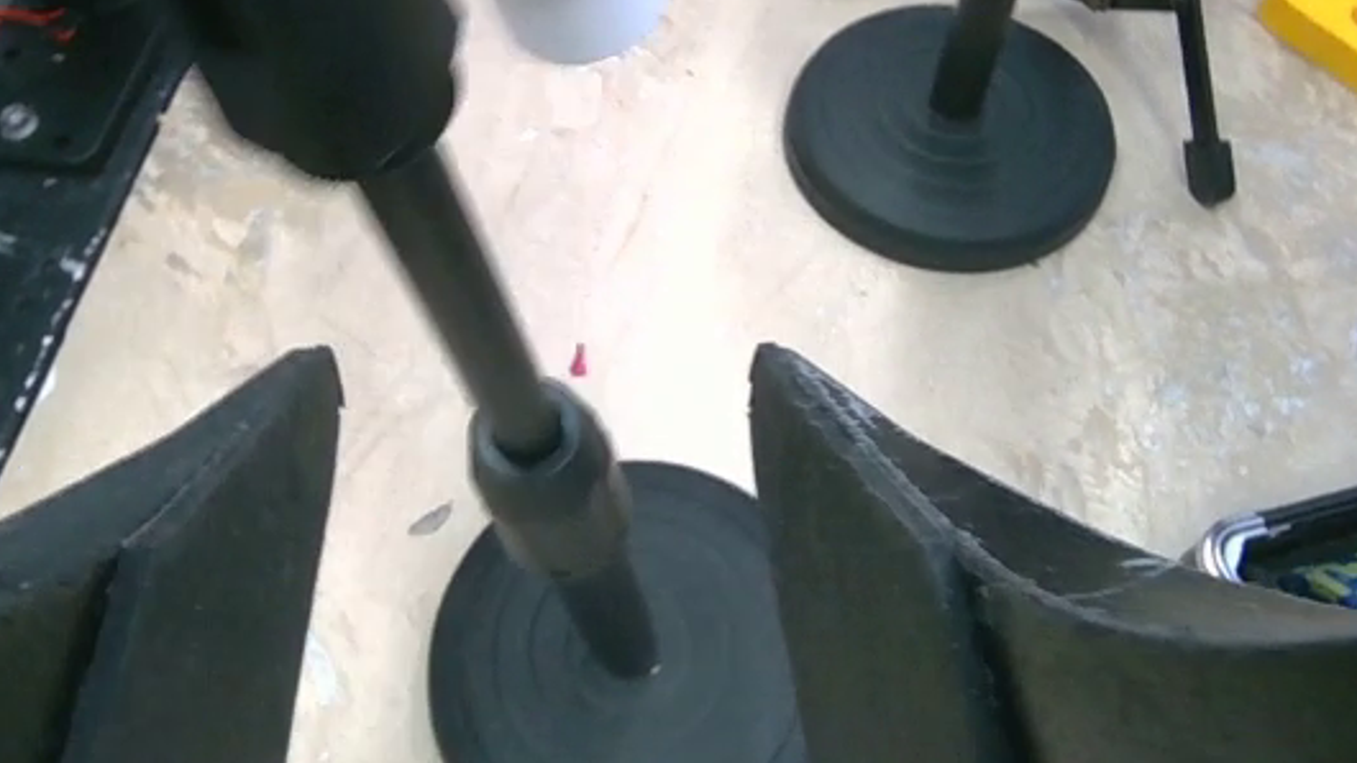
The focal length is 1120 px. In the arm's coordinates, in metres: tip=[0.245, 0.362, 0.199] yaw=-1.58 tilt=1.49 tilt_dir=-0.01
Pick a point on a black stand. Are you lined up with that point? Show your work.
Black stand: at (948, 167)
Going straight down, the gripper lands at: (590, 756)
Offset right in the image ≈ 0.122 m
Offset up in the image ≈ 0.173 m
Image right, in the arm's axes = (cos(yaw), sin(yaw)) = (cos(-1.58), sin(-1.58)) = (-0.009, -1.000)
Image up, in the arm's axes = (-sin(yaw), cos(yaw)) = (1.000, -0.009)
Move = offset right × image right + offset up × image up = 0.122 × (-0.009, -1.000) + 0.173 × (1.000, -0.009) = (0.172, -0.124) m
New position = tip + move = (0.245, 0.362) + (0.172, -0.124) = (0.417, 0.238) m
Length of the move = √(0.172² + (-0.124)²) = 0.212 m
Lined up (within 0.02 m)? 0.212 ≥ 0.02, so no
